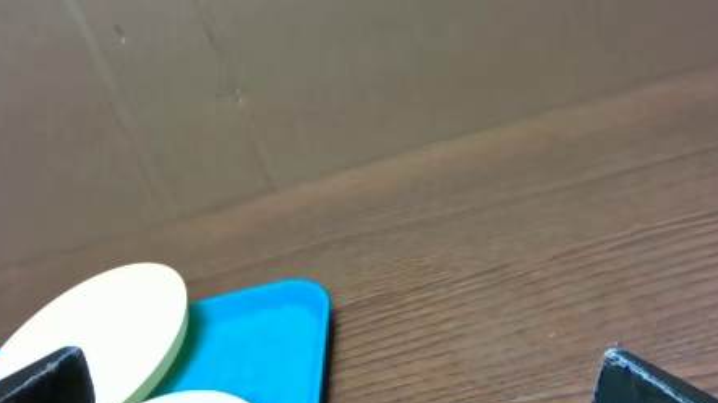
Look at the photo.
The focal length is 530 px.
1. Estimate the camera's range to the yellow-green plate at column 104, row 324. No need to be exact.
The camera is 468 mm from the yellow-green plate at column 104, row 324.
2. Could you tell me how far apart pixel column 453, row 162 and the yellow-green plate at column 104, row 324 really are? No need to be exact.
Approximately 375 mm.
3. Find the depth of the tray at column 273, row 324. No need to be exact.
415 mm, roughly.
4. Could you figure out which of pixel column 691, row 369 and pixel column 453, row 162 is farther away?
I'd go with pixel column 453, row 162.
